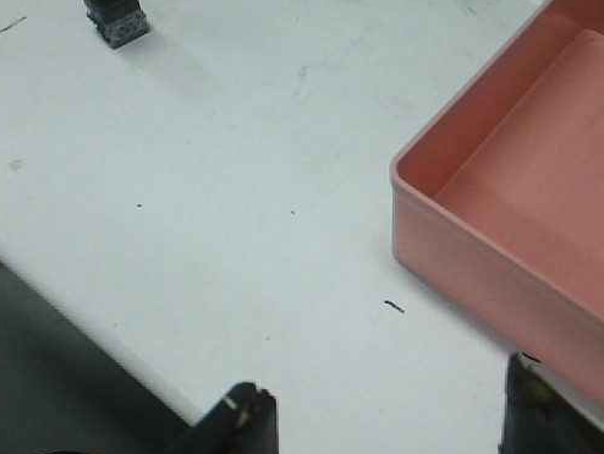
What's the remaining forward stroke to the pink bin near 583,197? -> roughly 34.7 centimeters
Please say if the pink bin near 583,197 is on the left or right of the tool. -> right
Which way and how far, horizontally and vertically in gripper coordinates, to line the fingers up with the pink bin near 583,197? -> right: 15.2 centimeters, down: 4.7 centimeters
